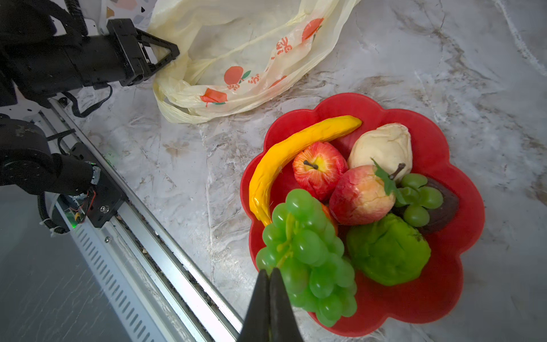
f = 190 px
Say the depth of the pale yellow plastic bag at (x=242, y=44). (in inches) 15.9
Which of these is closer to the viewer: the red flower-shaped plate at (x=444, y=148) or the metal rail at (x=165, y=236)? red flower-shaped plate
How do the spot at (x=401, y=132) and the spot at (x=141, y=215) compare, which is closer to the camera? spot at (x=401, y=132)
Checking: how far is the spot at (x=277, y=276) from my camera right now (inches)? 3.4
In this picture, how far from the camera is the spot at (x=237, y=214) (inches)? 11.7
